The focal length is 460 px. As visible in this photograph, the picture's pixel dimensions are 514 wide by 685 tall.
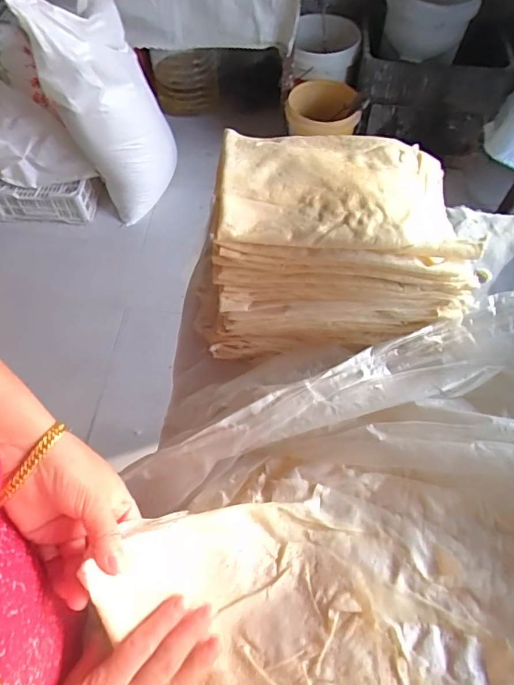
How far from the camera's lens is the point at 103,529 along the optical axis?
32.6cm

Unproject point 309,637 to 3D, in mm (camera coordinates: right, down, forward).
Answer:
(41, 232, 361)

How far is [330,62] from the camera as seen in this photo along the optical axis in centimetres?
146.3

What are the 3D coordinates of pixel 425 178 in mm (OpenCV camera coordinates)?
(177, -172, 482)

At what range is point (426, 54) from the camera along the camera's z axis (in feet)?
4.672

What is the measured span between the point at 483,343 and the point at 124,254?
1337mm

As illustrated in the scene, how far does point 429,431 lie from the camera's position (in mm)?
412

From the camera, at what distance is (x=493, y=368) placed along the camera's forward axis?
44.1 centimetres

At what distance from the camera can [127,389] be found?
1263mm

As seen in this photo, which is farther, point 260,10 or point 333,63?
point 333,63

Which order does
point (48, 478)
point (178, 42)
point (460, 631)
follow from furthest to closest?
point (178, 42) > point (460, 631) > point (48, 478)

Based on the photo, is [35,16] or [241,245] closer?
[241,245]

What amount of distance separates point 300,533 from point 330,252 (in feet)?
0.812

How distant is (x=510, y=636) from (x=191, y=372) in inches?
14.84

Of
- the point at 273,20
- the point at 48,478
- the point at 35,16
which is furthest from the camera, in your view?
the point at 273,20

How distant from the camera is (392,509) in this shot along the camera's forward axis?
0.416 m

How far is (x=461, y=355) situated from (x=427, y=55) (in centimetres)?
136.3

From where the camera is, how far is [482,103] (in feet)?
4.693

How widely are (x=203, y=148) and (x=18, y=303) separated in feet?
2.842

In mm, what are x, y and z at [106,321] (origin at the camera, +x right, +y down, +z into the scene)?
(-470, -66, 1439)

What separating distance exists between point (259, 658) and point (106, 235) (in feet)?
4.764

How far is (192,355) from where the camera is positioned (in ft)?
1.749

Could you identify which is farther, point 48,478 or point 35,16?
point 35,16
